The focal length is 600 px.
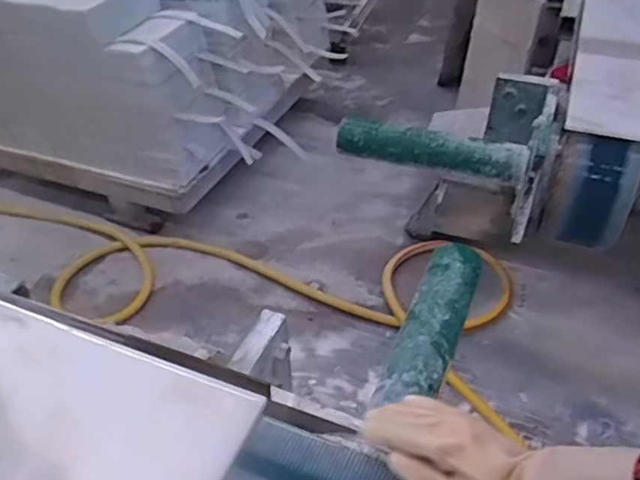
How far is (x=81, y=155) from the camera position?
76.08 inches

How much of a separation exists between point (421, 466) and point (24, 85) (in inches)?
70.90

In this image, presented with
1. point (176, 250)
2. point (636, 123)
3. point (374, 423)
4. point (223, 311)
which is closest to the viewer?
point (374, 423)

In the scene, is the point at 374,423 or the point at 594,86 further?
the point at 594,86

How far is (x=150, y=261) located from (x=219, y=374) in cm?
130.6

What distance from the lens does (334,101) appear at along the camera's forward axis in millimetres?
2694

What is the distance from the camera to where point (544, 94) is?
134.8 cm

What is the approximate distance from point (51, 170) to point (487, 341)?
153.8 centimetres

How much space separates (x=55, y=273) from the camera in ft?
6.319

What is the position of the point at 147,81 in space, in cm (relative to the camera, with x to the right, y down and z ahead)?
(-48.6, -44.5, 170.3)

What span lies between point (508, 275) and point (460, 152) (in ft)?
2.400

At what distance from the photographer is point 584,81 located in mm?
1267

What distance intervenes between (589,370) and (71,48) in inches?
67.00

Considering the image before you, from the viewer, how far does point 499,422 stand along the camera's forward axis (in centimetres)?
149.9

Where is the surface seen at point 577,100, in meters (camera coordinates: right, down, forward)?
(0.498, -0.269, 1.199)

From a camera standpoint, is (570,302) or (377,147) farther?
(570,302)

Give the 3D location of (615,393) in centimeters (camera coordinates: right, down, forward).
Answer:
(79.7, 41.4, 163.0)

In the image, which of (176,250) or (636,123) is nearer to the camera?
(636,123)

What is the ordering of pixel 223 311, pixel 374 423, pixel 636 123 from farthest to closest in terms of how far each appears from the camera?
pixel 223 311 > pixel 636 123 > pixel 374 423

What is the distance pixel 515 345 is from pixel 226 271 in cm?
89.7

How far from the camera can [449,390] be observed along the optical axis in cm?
154.0

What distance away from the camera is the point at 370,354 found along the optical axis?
5.483 feet

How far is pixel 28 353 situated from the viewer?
681mm
